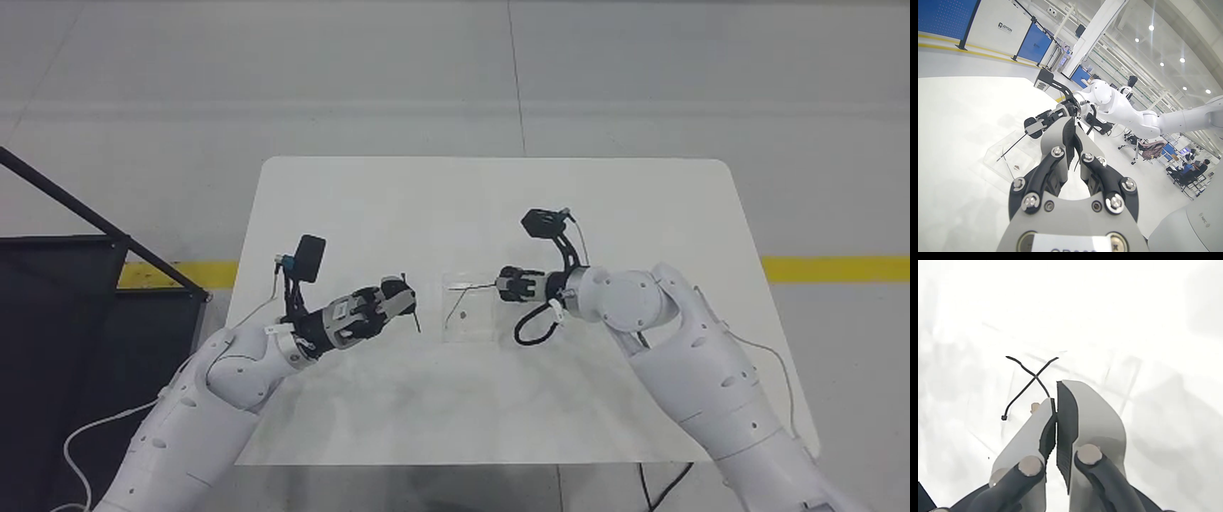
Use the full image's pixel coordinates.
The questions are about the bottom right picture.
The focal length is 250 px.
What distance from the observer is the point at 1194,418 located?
14.4cm

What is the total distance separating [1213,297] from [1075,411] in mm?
104

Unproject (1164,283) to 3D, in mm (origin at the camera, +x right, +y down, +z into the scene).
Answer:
(57, -61, 149)

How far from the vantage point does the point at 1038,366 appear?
21.5cm

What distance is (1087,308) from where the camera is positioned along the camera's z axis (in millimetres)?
183

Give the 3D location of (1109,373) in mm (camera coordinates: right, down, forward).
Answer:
(27, -5, 175)

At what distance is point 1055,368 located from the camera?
0.205 meters

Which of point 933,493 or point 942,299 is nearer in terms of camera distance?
point 942,299

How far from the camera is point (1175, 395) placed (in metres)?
0.150

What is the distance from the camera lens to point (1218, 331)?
0.134 meters

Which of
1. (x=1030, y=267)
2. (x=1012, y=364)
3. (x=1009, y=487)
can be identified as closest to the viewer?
(x=1009, y=487)

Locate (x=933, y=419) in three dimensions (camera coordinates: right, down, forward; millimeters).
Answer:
(-195, 53, 335)

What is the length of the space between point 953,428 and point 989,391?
0.092 meters

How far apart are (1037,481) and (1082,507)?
0.022 m

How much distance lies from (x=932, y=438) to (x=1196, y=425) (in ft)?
1.135

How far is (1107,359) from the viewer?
0.577 feet

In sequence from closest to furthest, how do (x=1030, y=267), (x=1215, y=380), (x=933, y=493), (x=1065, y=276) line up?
(x=1215, y=380) → (x=1065, y=276) → (x=1030, y=267) → (x=933, y=493)

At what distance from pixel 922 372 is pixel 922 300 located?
0.337 feet

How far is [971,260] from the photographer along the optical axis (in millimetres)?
262

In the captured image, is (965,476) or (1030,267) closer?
(1030,267)

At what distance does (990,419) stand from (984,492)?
7.68 inches

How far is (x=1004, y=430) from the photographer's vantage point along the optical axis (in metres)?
0.248

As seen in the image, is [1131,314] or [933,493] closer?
[1131,314]
